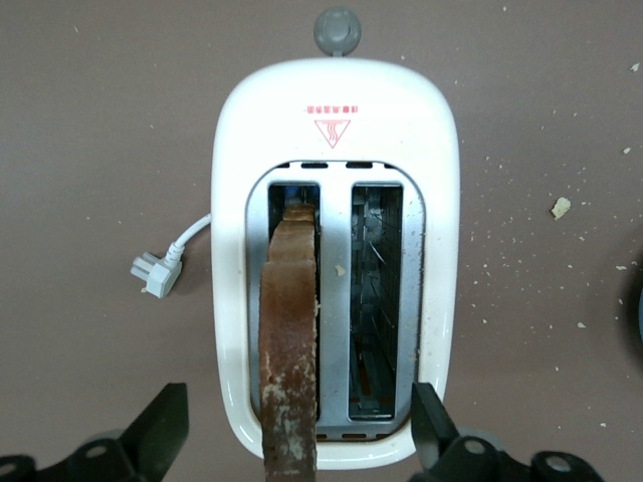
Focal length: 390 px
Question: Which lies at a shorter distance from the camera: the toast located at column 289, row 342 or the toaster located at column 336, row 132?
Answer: the toast

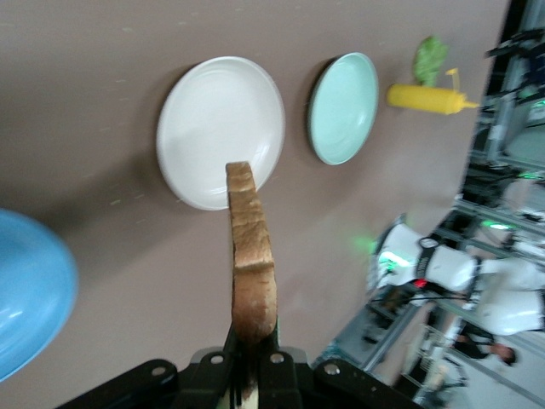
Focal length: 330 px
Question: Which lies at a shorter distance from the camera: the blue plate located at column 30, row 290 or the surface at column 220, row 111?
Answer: the blue plate located at column 30, row 290

